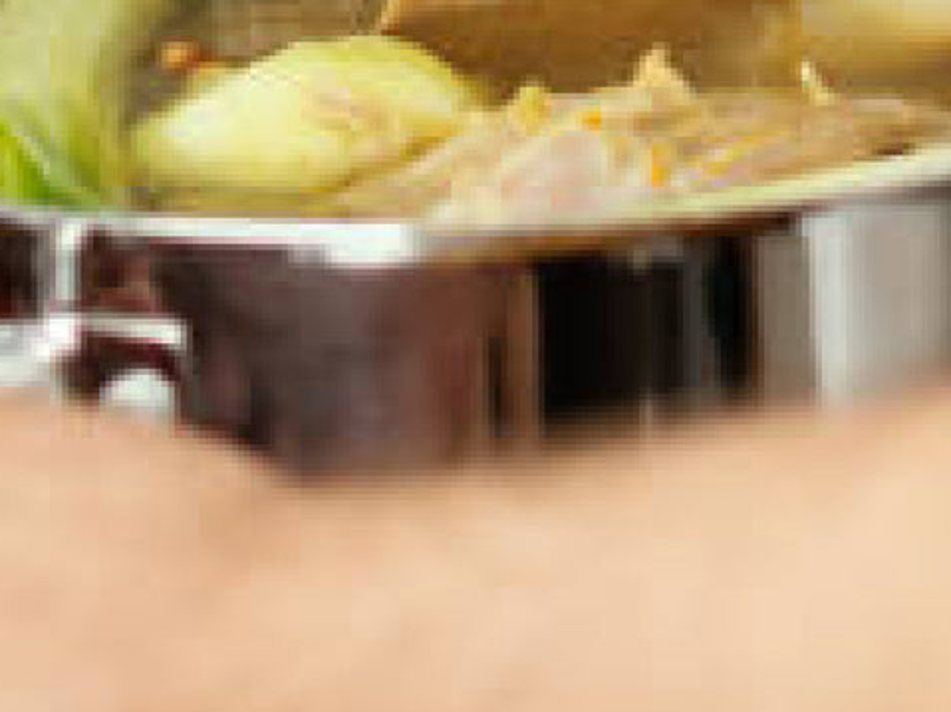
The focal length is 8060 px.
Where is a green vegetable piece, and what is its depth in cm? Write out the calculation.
Location: (302, 119)
Endpoints: (134, 157), (471, 84)
Size in pixels = sqrt((471 - 134)**2 + (157 - 84)**2) = 345 px
Real size ~ 5.0 cm
Distance from the camera = focal length * real size / size in pixels = 8060 * 5.0 / 345 = 116.8 cm
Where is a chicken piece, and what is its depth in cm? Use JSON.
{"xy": [638, 147], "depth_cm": 112.5}
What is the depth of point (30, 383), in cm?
106.5
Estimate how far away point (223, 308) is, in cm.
105.4
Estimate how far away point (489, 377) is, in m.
1.057
